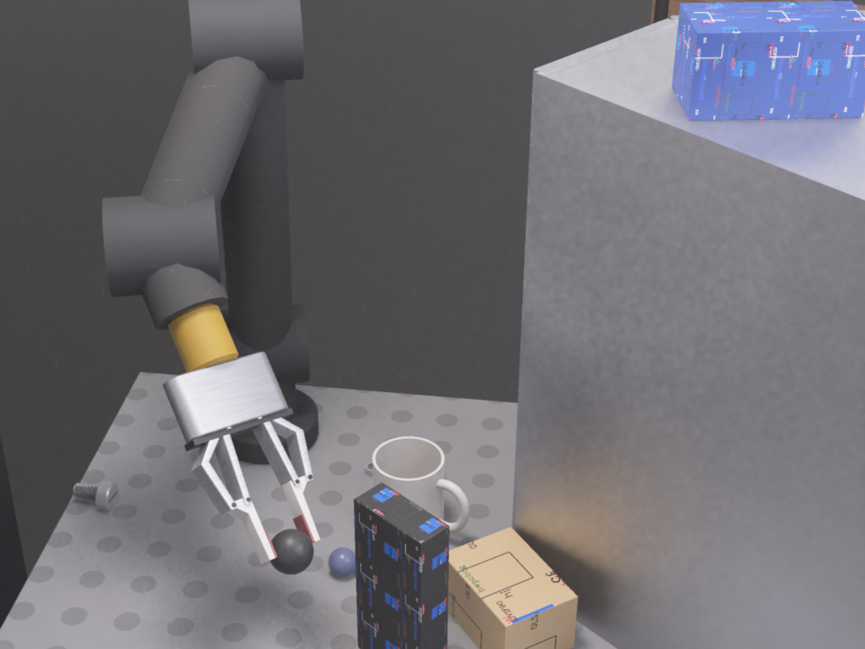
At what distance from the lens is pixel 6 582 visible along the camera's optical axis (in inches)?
77.49

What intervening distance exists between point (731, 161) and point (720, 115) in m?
0.053

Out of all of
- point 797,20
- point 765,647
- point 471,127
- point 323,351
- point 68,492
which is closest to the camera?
point 797,20

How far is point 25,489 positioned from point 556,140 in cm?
189.7

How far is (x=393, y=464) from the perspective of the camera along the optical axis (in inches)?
61.06

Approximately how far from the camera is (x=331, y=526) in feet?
5.115

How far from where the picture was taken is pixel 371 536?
1311mm

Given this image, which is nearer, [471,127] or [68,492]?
[68,492]

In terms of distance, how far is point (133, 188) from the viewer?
3.912 meters

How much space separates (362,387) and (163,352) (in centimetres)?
47.1

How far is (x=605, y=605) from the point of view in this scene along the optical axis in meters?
1.396

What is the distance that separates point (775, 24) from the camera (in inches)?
43.14

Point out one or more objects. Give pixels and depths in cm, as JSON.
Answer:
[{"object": "box", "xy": [770, 60], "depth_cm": 109.7}]

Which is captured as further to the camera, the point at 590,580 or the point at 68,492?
the point at 68,492

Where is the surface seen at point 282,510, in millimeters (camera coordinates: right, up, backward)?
(-164, -204, -1581)

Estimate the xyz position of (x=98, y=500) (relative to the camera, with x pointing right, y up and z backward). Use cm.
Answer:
(-36.1, -19.1, -156.4)

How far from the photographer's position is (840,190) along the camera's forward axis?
102.1 cm

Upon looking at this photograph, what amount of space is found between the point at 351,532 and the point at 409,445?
0.373 feet
